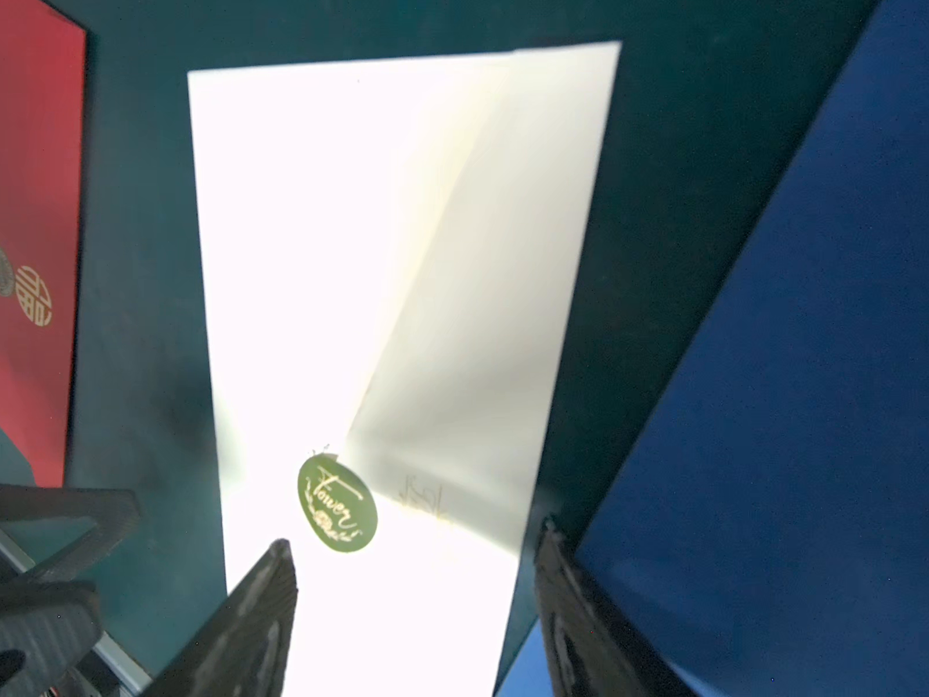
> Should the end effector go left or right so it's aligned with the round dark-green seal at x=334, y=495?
Left
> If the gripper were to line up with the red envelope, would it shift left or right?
Left
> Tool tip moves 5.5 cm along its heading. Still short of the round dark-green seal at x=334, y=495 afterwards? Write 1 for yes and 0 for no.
0
